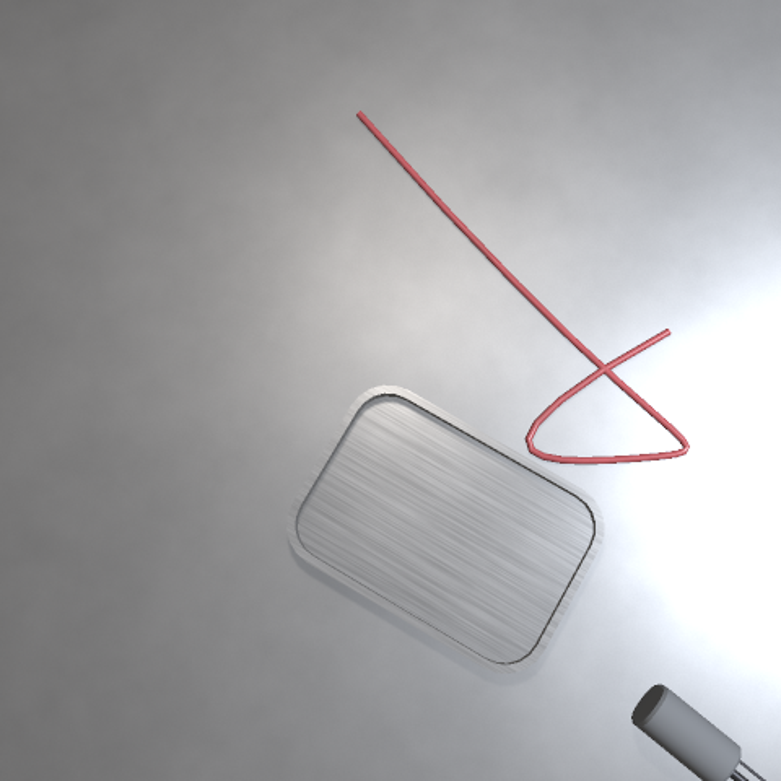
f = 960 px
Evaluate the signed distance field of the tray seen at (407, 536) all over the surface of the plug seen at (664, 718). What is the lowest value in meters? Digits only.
0.054
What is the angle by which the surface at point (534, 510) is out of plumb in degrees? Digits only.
90
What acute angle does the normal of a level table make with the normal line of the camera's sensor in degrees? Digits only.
11
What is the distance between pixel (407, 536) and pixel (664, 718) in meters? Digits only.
0.154
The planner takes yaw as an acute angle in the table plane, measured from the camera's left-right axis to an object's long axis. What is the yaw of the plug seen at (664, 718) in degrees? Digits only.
39
